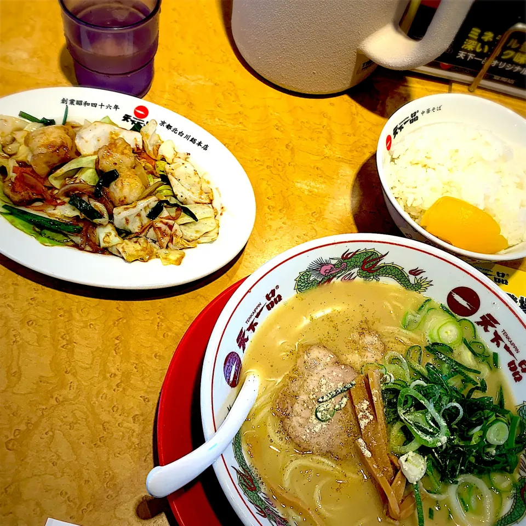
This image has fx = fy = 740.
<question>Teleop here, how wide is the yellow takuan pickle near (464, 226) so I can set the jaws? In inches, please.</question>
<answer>Looks like 1.2 inches.</answer>
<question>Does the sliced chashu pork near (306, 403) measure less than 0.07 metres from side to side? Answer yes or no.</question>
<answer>yes</answer>
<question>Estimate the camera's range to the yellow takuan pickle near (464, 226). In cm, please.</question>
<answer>About 50.9 centimetres from the camera.</answer>
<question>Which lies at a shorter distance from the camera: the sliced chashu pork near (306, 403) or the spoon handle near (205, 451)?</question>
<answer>Should be the spoon handle.</answer>
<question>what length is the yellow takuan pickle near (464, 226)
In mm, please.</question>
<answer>I'd guess 60 millimetres.</answer>
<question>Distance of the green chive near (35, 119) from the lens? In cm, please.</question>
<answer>55.2 centimetres, roughly.</answer>
